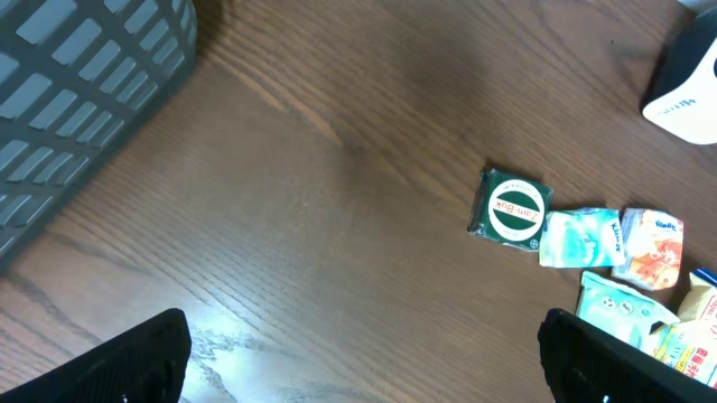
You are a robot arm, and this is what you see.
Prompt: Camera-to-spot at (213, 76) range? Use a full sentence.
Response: Along the camera's viewing axis, the spot at (213, 76) is 12.9 inches out.

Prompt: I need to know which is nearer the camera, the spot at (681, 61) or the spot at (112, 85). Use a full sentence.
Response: Between the spot at (681, 61) and the spot at (112, 85), the one closer to the camera is the spot at (112, 85).

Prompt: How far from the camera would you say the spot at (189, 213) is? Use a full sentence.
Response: The distance between the lens and the spot at (189, 213) is 12.4 inches.

